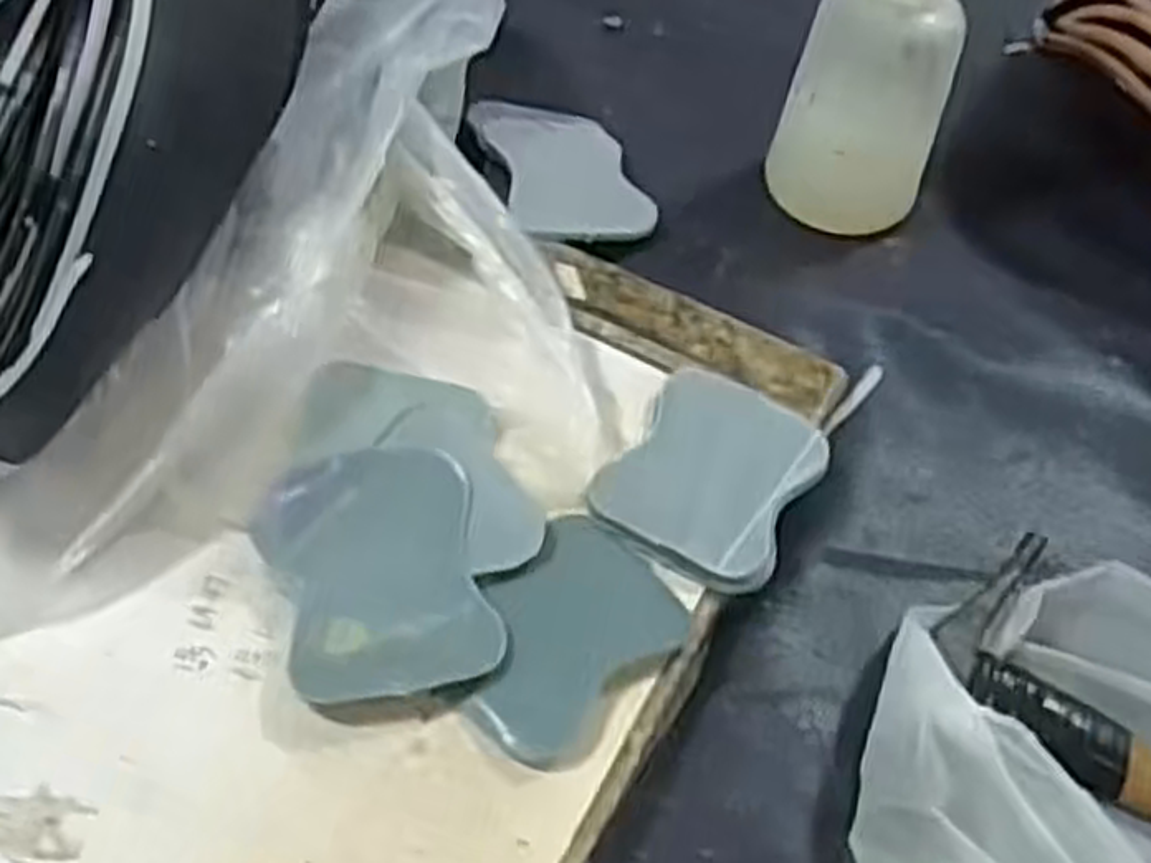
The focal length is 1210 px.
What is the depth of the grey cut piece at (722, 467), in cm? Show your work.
Edges: (594, 477), (774, 570)
Physical size ≈ 6.7 cm
Size in pixels = √((774 - 594)² + (570 - 477)²) = 203 px
Depth = focal length · physical size / size in pixels = 1210 · 6.7 / 203 = 39.9 cm
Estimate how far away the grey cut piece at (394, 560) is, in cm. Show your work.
Edges: (345, 452), (407, 695)
Physical size ≈ 7.2 cm
Size in pixels = √((407 - 345)² + (695 - 452)²) = 251 px
Depth = focal length · physical size / size in pixels = 1210 · 7.2 / 251 = 34.7 cm
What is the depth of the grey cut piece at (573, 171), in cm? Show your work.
Edges: (469, 107), (651, 232)
Physical size ≈ 9.1 cm
Size in pixels = √((651 - 469)² + (232 - 107)²) = 221 px
Depth = focal length · physical size / size in pixels = 1210 · 9.1 / 221 = 49.8 cm
